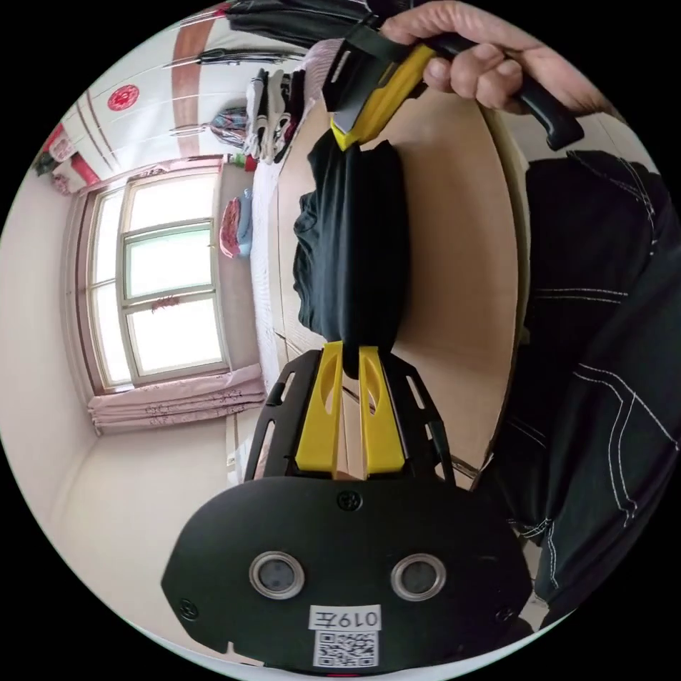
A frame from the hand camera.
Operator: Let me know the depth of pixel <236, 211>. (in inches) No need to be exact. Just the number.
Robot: 79
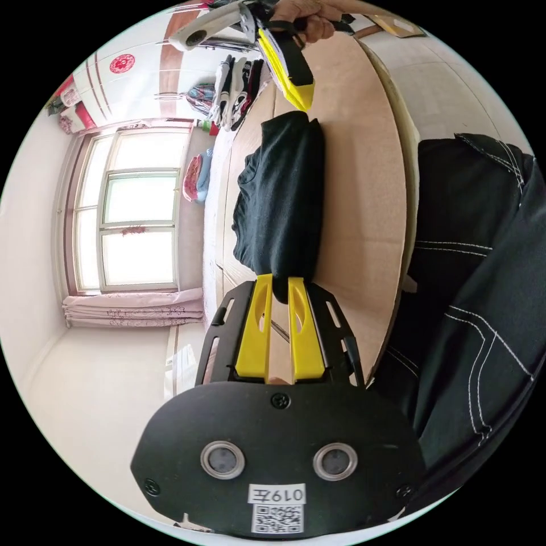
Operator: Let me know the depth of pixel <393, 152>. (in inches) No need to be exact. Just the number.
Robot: 4
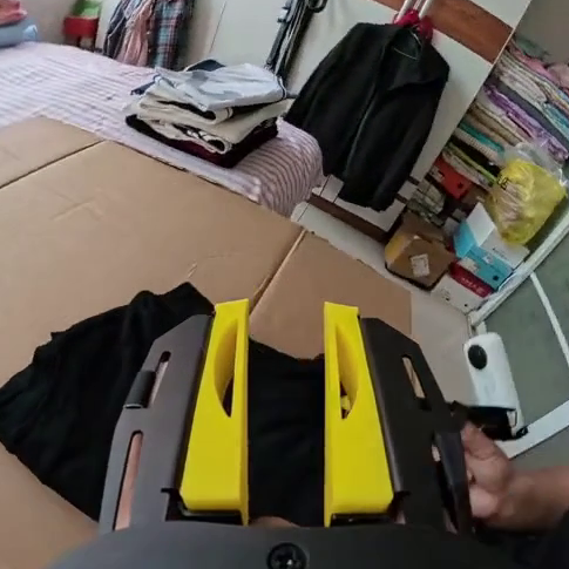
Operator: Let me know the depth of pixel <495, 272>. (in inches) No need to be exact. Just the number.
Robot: 83
